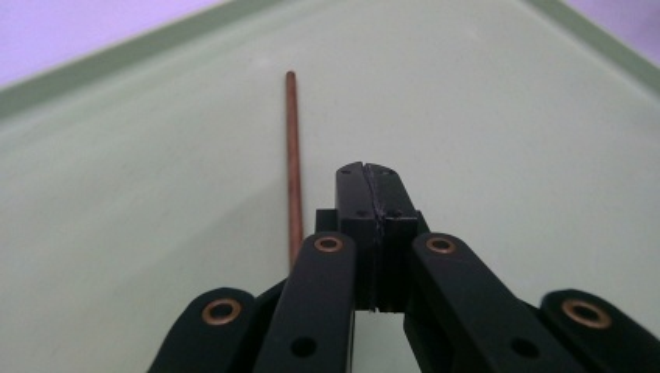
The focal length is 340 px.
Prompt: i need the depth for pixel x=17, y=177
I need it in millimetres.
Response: 148

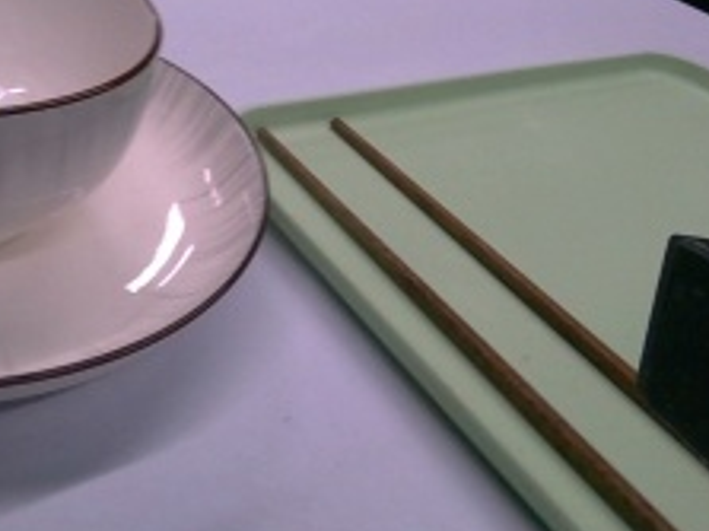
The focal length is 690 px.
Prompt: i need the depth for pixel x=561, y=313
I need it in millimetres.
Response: 255

